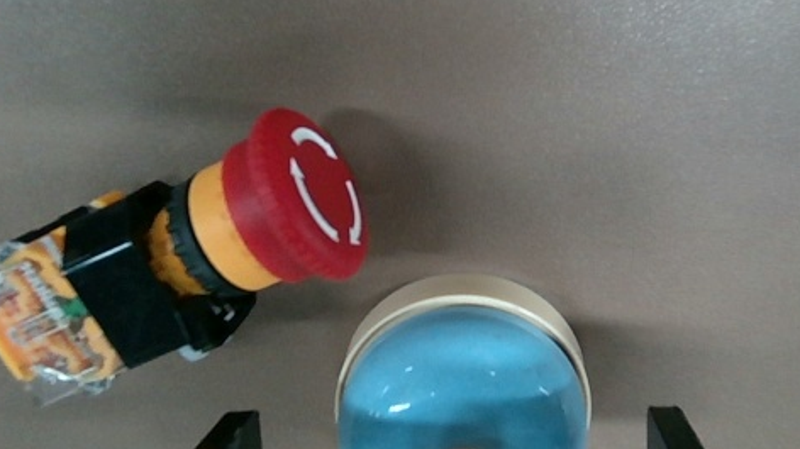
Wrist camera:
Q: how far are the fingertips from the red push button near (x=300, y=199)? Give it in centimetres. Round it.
Roughly 7 cm.
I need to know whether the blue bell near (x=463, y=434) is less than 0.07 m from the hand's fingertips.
Yep.
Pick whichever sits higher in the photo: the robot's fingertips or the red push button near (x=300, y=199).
The red push button near (x=300, y=199).
